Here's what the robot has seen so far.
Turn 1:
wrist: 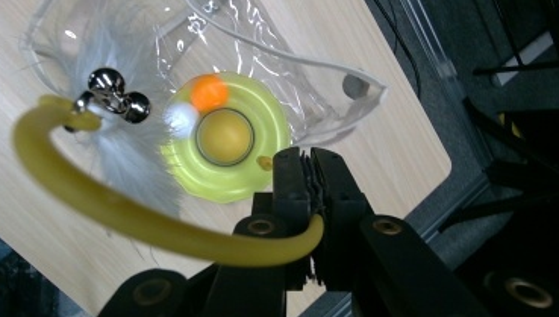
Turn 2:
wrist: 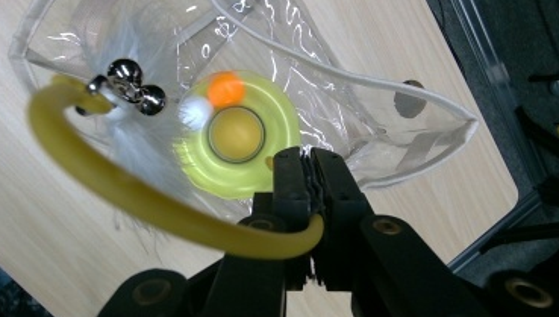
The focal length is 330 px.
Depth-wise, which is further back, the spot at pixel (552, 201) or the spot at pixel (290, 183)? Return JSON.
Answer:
{"result": "spot at pixel (552, 201)"}
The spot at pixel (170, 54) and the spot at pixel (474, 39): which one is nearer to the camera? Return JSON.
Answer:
{"result": "spot at pixel (170, 54)"}
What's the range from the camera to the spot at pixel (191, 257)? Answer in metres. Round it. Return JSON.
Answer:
{"result_m": 0.4}
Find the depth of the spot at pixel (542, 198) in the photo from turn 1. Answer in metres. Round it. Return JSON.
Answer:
{"result_m": 1.2}
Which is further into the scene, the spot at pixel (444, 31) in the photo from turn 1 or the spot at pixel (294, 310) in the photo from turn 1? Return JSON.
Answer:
{"result": "spot at pixel (444, 31) in the photo from turn 1"}
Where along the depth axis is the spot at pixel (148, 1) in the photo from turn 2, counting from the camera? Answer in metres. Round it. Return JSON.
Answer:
{"result_m": 0.3}
